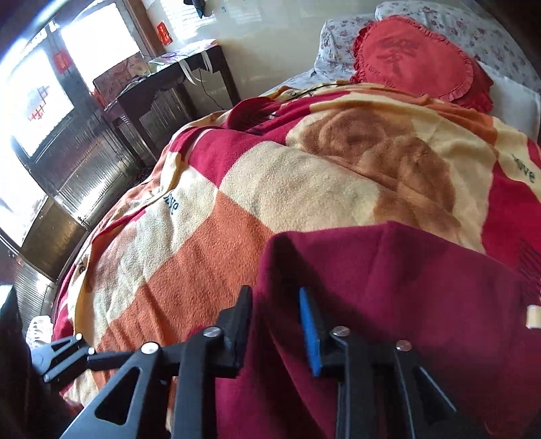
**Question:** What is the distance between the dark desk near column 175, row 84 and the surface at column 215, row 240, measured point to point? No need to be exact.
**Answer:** 216 cm.

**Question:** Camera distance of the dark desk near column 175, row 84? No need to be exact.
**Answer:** 145 cm.

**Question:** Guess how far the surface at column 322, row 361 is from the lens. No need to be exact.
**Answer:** 7 cm.

